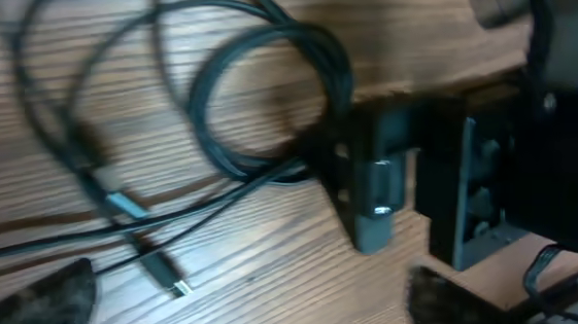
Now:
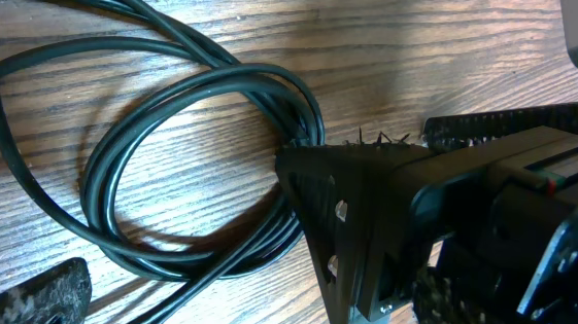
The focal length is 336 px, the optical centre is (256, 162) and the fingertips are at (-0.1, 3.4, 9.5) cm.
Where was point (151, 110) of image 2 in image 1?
[246, 39]
